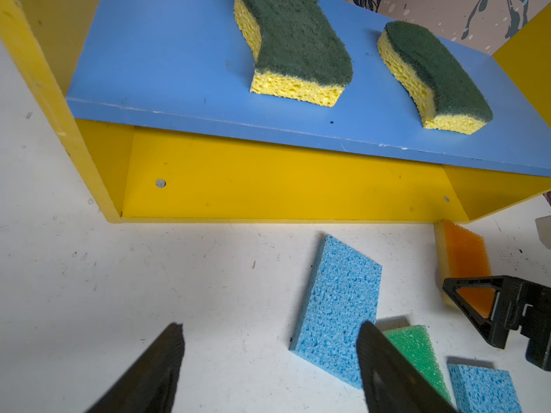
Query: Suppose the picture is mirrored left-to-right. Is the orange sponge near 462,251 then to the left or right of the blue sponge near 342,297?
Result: Left
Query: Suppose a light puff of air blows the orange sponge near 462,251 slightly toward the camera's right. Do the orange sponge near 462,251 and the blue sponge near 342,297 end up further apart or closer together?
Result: Further apart
